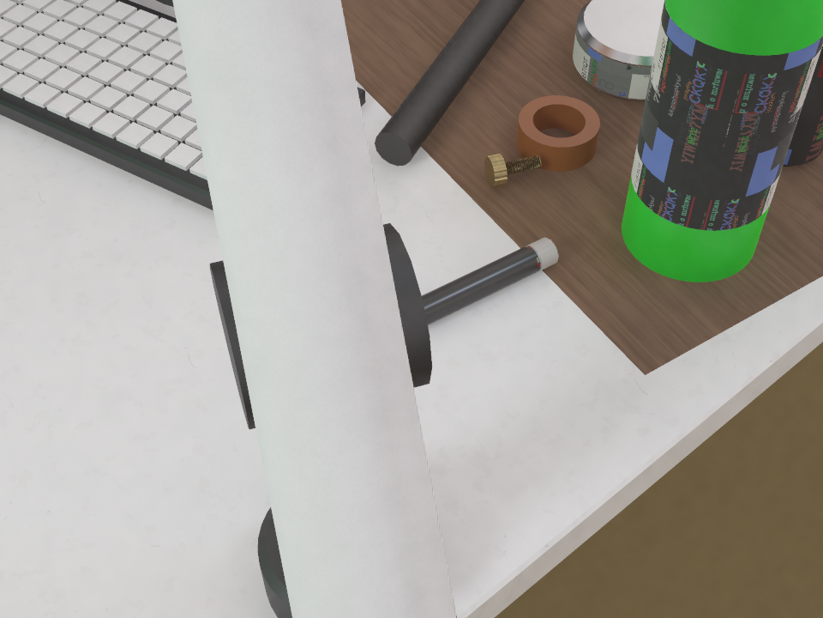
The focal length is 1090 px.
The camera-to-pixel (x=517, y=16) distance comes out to 76.8 centimeters.
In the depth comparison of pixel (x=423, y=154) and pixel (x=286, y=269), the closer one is pixel (x=286, y=269).
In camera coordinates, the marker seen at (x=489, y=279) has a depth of 58.4 centimeters.
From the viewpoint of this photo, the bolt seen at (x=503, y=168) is 63.9 centimeters away.
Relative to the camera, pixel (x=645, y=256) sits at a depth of 60.5 centimeters.
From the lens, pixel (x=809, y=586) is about 116.6 centimeters away.
